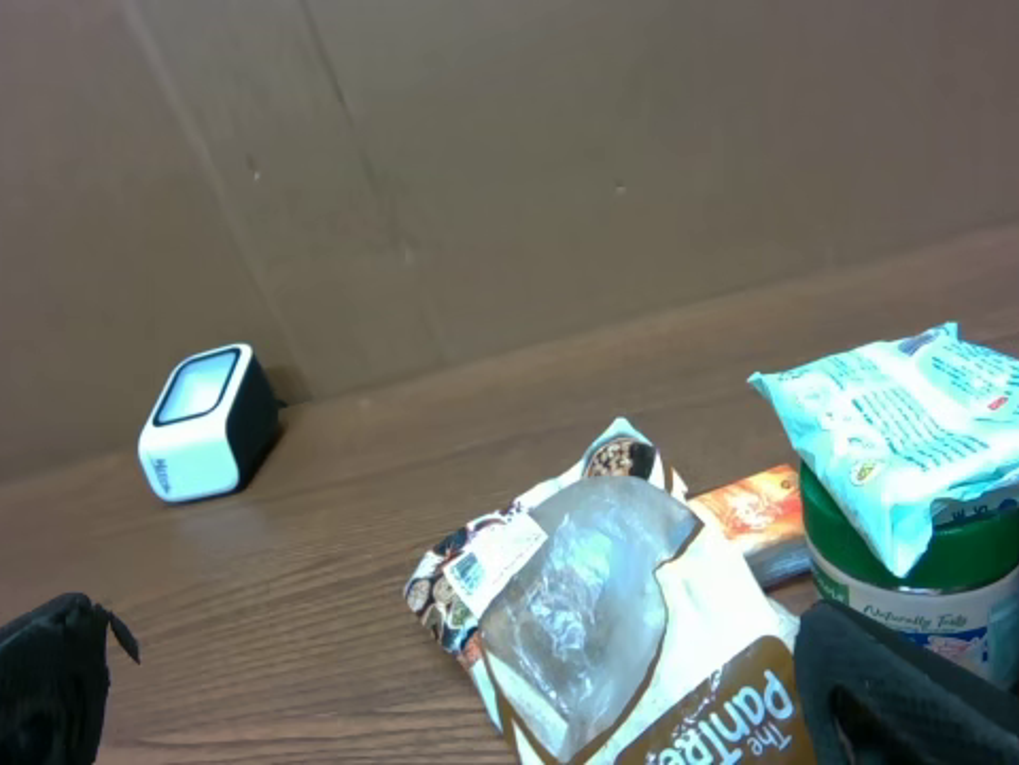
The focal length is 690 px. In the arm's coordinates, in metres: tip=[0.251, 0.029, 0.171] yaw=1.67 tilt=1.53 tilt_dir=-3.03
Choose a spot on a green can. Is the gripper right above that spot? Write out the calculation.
Green can: pixel (975, 557)
Spot straight below the gripper: below the image
Error right in the image ≈ 0.115 m
Error up in the image ≈ 0.077 m
Image right, in the arm's axes = (cos(yaw), sin(yaw)) = (cos(1.67), sin(1.67)) = (-0.099, 0.995)
Image up, in the arm's axes = (-sin(yaw), cos(yaw)) = (-0.995, -0.099)
Move = error right × image right + error up × image up = 0.115 × (-0.099, 0.995) + 0.077 × (-0.995, -0.099) = (-0.088, 0.107) m
New position = tip + move = (0.251, 0.029) + (-0.088, 0.107) = (0.163, 0.136) m
Length of the move = √((-0.088)² + 0.107²) = 0.139 m
Lined up (within 0.02 m)? 0.139 ≥ 0.02, so no
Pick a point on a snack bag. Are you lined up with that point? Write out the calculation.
Snack bag: pixel (631, 606)
Spot straight below the gripper: below the image
Error right in the image ≈ 0.020 m
Error up in the image ≈ 0.126 m
Image right, in the arm's axes = (cos(yaw), sin(yaw)) = (cos(1.67), sin(1.67)) = (-0.099, 0.995)
Image up, in the arm's axes = (-sin(yaw), cos(yaw)) = (-0.995, -0.099)
Move = error right × image right + error up × image up = 0.020 × (-0.099, 0.995) + 0.126 × (-0.995, -0.099) = (-0.127, 0.007) m
New position = tip + move = (0.251, 0.029) + (-0.127, 0.007) = (0.124, 0.036) m
Length of the move = √((-0.127)² + 0.007²) = 0.127 m
Lined up (within 0.02 m)? 0.127 ≥ 0.02, so no
